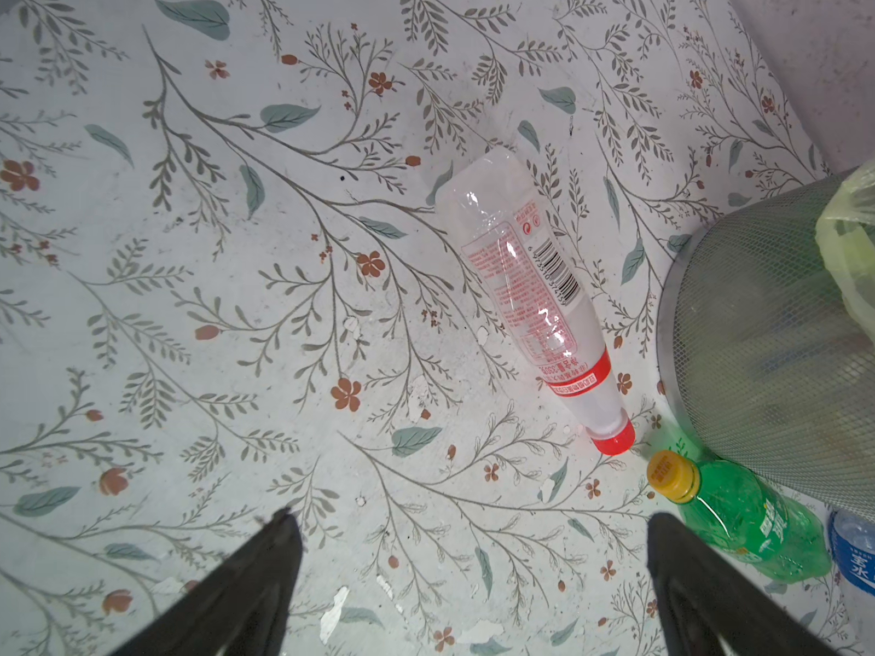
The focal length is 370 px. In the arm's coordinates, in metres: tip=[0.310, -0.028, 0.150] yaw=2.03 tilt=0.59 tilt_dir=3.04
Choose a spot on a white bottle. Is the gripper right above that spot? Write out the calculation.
White bottle: at (492, 208)
Going straight down, the gripper lands at: (406, 416)
Offset right in the image: about 0.034 m
Offset up in the image: about 0.107 m
Image right, in the arm's axes = (cos(yaw), sin(yaw)) = (cos(2.03), sin(2.03)) = (-0.443, 0.896)
Image up, in the arm's axes = (-sin(yaw), cos(yaw)) = (-0.896, -0.443)
Move = offset right * image right + offset up * image up = 0.034 * (-0.443, 0.896) + 0.107 * (-0.896, -0.443) = (-0.111, -0.017) m
Goal = tip + move = (0.310, -0.028) + (-0.111, -0.017) = (0.199, -0.045) m
Distance to move = sqrt((-0.111)^2 + (-0.017)^2) = 0.112 m
Lined up (within 0.02 m)? 0.112 >= 0.02, so no
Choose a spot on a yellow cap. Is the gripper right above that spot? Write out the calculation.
Yellow cap: at (671, 470)
Going straight down, the gripper lands at: (406, 416)
Offset right in the image: about 0.175 m
Offset up in the image: about -0.042 m
Image right, in the arm's axes = (cos(yaw), sin(yaw)) = (cos(2.03), sin(2.03)) = (-0.443, 0.896)
Image up, in the arm's axes = (-sin(yaw), cos(yaw)) = (-0.896, -0.443)
Move = offset right * image right + offset up * image up = 0.175 * (-0.443, 0.896) + (-0.042) * (-0.896, -0.443) = (-0.040, 0.175) m
Goal = tip + move = (0.310, -0.028) + (-0.040, 0.175) = (0.270, 0.147) m
Distance to move = sqrt((-0.040)^2 + 0.175^2) = 0.180 m
Lined up (within 0.02 m)? 0.180 >= 0.02, so no
